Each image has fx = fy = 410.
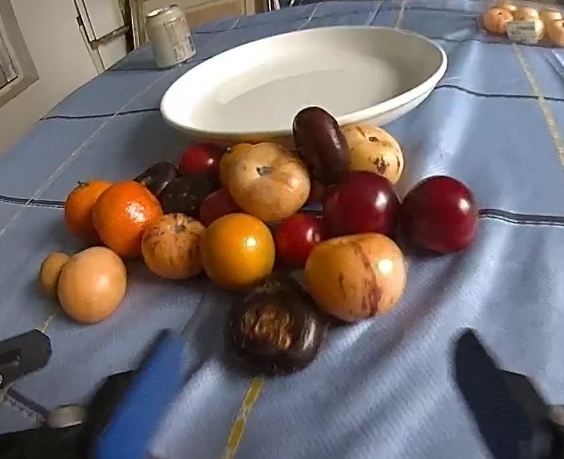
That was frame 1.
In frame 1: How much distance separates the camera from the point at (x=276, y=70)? 42.0 centimeters
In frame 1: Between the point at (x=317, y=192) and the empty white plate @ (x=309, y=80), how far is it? 21.1 centimeters
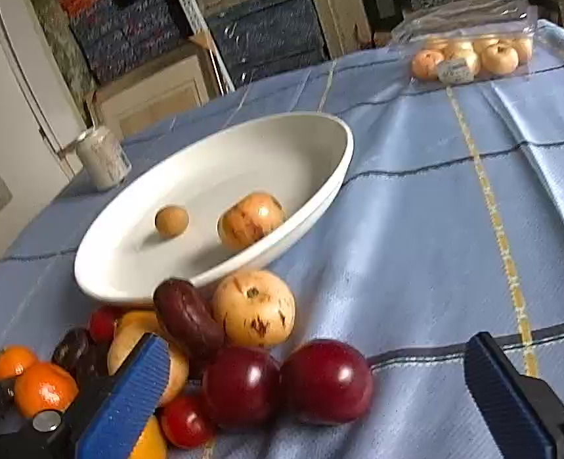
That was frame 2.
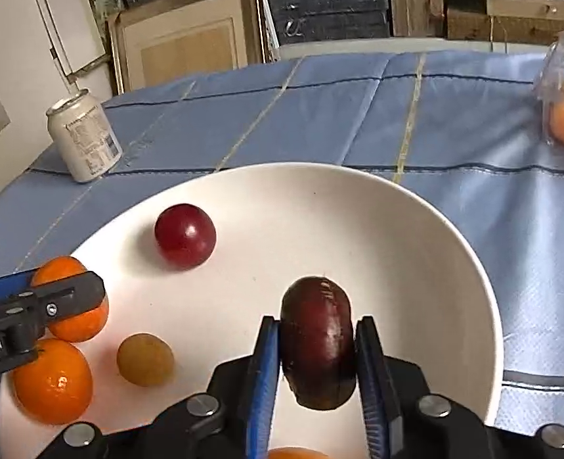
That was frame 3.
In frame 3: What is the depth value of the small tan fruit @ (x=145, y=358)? 18.1 centimeters
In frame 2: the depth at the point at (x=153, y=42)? 149.0 centimeters
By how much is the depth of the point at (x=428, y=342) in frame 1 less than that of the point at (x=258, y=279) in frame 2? 5.2 centimeters
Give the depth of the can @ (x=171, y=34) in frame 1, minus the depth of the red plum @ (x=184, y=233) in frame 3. 30.0 centimeters
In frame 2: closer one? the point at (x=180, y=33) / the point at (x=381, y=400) The point at (x=381, y=400)
